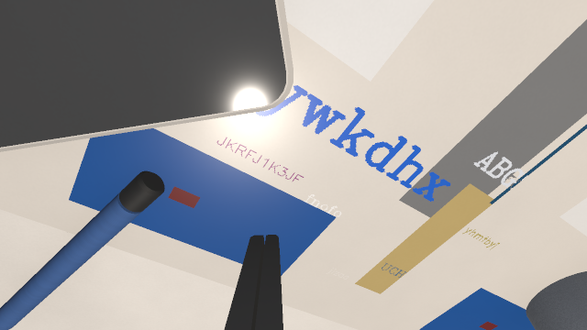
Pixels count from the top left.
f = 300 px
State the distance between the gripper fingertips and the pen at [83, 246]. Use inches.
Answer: 2.5 inches
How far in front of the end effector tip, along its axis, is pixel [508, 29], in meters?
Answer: 0.011 meters
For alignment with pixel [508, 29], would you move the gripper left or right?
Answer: Right
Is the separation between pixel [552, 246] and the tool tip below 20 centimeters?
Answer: Yes
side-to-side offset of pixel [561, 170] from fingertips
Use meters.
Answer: Right by 0.109 meters
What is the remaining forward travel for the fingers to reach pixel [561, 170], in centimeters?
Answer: 1.4 centimeters
